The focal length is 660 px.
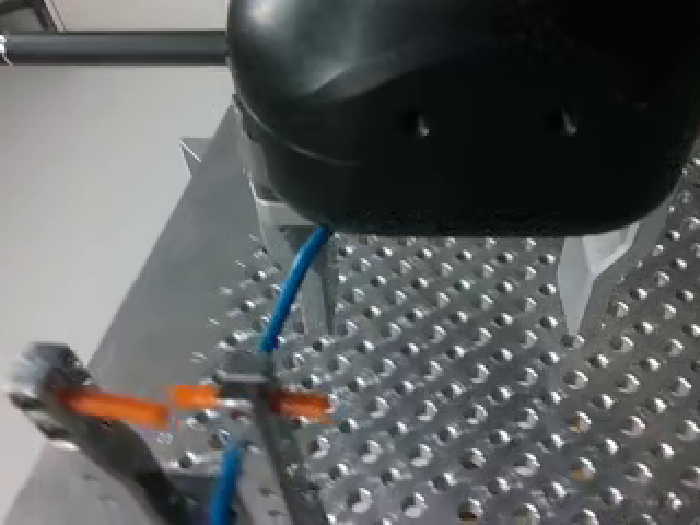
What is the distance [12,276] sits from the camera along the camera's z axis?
1444 mm

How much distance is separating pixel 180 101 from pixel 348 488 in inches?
67.18

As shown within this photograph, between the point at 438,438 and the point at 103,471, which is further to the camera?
the point at 438,438

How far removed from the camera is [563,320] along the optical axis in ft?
0.946

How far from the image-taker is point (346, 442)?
0.845ft

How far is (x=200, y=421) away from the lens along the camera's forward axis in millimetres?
274

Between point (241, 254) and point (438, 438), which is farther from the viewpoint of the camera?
point (241, 254)

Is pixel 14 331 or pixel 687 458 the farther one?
pixel 14 331

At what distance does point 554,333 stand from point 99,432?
22.6 cm

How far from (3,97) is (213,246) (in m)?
1.857

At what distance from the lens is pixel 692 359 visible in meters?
0.266

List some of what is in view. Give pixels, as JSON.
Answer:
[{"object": "clip", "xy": [248, 397]}]

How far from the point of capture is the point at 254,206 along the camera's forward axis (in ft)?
1.219

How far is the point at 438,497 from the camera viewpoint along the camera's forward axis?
23.7 centimetres

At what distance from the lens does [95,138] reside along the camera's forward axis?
5.708 feet

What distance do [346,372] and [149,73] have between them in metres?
1.825

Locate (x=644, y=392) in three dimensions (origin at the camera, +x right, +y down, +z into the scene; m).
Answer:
(0.118, 0.052, 0.258)

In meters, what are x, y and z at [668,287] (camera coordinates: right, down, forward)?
(0.146, 0.011, 0.295)
